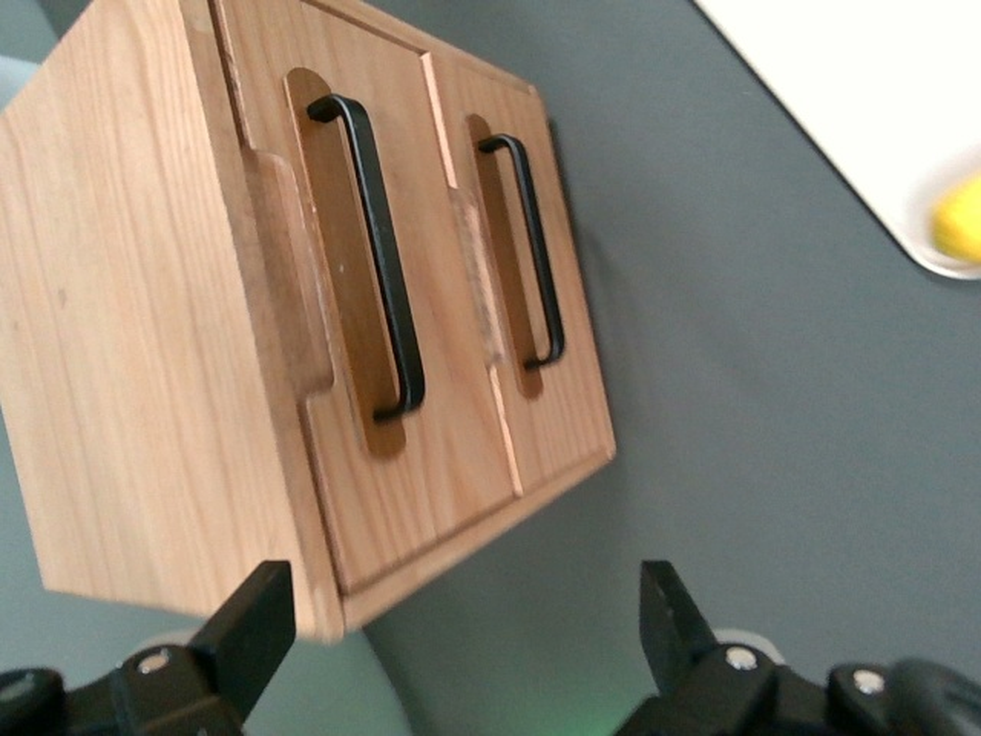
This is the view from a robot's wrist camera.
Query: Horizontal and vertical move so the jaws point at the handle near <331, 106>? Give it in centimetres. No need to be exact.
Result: left by 7 cm, then up by 16 cm
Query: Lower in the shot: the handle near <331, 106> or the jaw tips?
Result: the jaw tips
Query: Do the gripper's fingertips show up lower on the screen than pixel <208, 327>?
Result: yes
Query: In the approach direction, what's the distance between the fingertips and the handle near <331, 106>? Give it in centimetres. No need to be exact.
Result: around 16 cm
